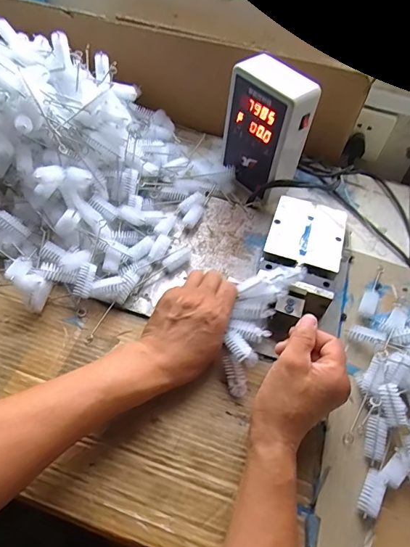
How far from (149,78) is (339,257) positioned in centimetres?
41.7

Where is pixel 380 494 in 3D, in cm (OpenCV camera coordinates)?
(16.6, 20.9, 38.6)

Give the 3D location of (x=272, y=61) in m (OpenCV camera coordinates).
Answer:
(0.089, -0.280, 0.534)

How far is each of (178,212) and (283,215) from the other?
148mm

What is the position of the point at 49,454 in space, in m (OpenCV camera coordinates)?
(-0.129, 0.150, 0.338)

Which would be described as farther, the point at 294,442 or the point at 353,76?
the point at 353,76

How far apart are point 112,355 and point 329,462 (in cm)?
24.4

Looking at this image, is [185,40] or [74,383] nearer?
[74,383]

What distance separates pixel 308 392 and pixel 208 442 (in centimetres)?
12.1

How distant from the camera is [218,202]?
61.6cm

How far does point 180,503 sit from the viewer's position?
0.386m

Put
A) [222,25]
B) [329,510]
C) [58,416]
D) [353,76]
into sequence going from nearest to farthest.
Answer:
[58,416] < [329,510] < [353,76] < [222,25]

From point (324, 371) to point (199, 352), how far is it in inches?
4.91

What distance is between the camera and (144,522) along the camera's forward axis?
374 millimetres

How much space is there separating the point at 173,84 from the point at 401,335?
1.637 feet

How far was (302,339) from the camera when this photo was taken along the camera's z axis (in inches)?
15.87

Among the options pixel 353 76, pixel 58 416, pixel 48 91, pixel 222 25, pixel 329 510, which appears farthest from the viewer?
pixel 222 25

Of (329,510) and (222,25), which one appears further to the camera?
(222,25)

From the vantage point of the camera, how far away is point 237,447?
1.369 ft

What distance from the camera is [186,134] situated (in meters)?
0.712

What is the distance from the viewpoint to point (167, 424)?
42.5 centimetres

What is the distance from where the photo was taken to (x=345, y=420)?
0.434 meters

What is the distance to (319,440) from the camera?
424 mm
